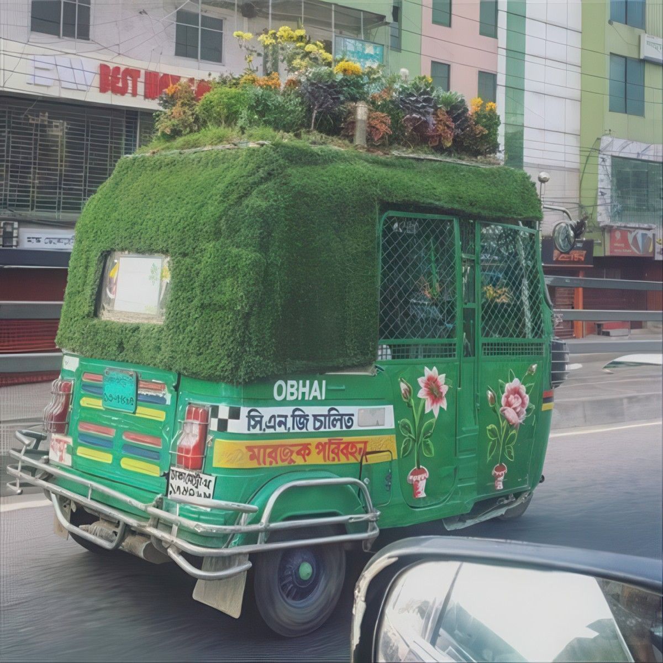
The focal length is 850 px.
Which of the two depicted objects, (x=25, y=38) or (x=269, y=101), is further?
(x=25, y=38)

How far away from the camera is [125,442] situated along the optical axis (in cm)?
440

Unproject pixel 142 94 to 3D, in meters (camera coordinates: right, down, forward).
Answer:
(-3.94, -4.94, 17.78)

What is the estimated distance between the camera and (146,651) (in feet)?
13.3

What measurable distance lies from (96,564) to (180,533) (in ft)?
5.07

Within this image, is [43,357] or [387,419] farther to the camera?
[43,357]

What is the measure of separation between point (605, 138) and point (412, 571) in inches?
825

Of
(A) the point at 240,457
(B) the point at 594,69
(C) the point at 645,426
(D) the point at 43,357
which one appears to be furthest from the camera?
(B) the point at 594,69

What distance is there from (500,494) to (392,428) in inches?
50.2

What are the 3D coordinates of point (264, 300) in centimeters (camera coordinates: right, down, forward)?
(-32, -15, 401)

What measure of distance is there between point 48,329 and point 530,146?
11.5m

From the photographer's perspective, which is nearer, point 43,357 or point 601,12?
point 43,357

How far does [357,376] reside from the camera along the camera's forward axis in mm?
4395

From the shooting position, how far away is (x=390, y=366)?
15.0 feet

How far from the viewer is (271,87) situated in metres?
5.06

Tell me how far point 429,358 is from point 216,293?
137 centimetres

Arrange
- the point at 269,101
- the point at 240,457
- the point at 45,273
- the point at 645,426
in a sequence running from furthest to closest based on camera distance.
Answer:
1. the point at 45,273
2. the point at 645,426
3. the point at 269,101
4. the point at 240,457

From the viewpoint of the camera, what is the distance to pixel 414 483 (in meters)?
4.68

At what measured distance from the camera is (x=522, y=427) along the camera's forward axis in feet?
18.1

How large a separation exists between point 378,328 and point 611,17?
14.1 m

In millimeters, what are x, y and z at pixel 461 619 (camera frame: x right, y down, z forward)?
(305, 678, 2002)

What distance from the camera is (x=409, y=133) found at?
523 centimetres

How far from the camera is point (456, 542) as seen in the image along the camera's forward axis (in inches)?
81.3
